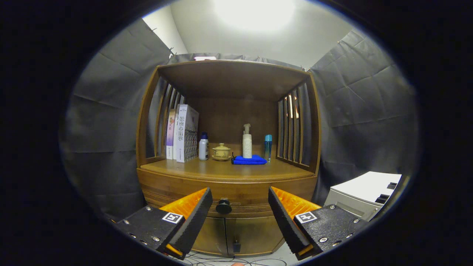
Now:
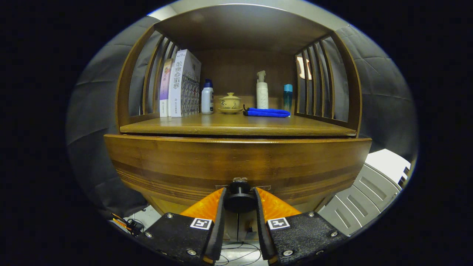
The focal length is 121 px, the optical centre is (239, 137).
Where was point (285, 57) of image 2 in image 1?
[269, 105]
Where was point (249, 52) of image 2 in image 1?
[239, 102]
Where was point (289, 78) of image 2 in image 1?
[271, 124]
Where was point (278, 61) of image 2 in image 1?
[263, 109]
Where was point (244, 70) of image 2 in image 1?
[234, 119]
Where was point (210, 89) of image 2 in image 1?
[205, 141]
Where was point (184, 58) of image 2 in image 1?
[185, 114]
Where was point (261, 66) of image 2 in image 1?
[248, 114]
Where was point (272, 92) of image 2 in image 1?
[257, 139]
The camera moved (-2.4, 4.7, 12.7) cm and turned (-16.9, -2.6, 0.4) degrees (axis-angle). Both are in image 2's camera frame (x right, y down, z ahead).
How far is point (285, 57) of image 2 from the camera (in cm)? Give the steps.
In image 1: (269, 105)
Lens distortion: too large to triangulate
Depth ≈ 41.8 cm
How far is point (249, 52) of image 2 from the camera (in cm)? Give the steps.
In image 1: (239, 102)
Lens distortion: too large to triangulate
Depth ≈ 41.3 cm
